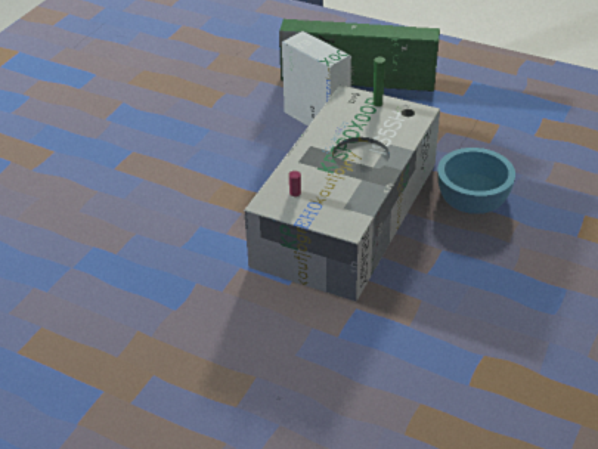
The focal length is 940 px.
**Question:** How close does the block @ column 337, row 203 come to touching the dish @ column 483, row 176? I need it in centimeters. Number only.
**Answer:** 1

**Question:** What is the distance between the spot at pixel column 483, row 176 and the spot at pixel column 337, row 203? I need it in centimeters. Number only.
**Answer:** 14

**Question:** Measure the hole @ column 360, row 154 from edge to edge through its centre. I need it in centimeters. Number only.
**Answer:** 4

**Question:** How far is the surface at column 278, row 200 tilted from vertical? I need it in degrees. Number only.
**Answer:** 90

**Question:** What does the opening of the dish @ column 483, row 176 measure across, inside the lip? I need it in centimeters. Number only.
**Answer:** 4

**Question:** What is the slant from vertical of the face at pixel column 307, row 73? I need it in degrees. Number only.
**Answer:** 0

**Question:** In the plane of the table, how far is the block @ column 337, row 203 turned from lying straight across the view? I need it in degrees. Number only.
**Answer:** 65

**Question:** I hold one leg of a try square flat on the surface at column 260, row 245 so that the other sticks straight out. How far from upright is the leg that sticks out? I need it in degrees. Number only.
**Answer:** 90

